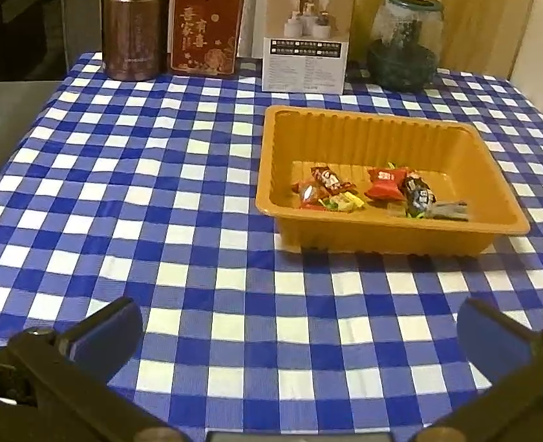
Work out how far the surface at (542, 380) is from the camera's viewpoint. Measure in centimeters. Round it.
Depth: 7 centimeters.
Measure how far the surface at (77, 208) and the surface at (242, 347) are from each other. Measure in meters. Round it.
The distance is about 0.24 meters.
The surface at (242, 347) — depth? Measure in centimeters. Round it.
Depth: 39 centimeters.
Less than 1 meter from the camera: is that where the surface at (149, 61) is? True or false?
true
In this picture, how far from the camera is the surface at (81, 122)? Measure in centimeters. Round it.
Roughly 63 centimeters from the viewpoint.
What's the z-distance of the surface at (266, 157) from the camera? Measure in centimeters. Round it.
Around 49 centimeters.
